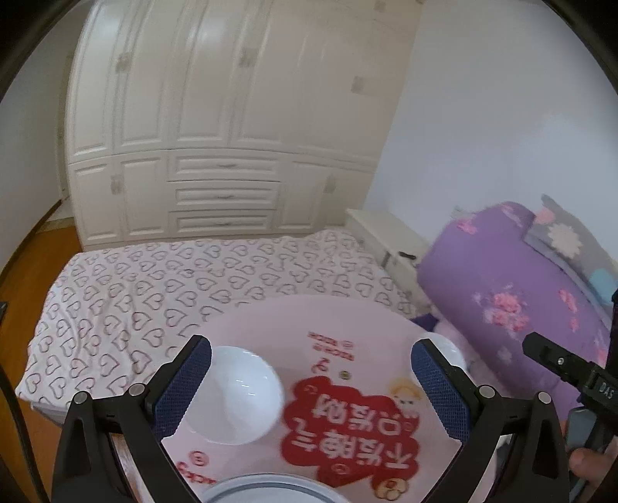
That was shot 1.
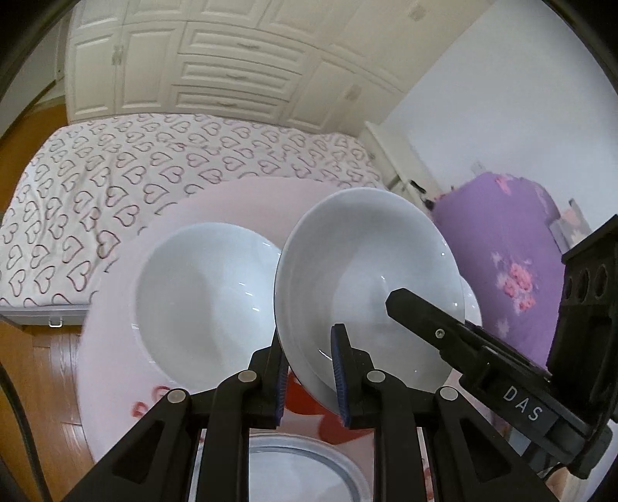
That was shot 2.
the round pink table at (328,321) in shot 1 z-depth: 448 mm
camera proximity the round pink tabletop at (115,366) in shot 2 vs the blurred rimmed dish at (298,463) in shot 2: the round pink tabletop
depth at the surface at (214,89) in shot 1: 1104 mm
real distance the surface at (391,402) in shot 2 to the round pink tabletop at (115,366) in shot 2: 255 mm
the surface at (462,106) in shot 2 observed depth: 1126 mm
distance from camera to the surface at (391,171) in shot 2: 1243 mm
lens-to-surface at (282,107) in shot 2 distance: 1364 mm
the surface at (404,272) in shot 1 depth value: 1216 mm
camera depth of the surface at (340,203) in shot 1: 1987 mm
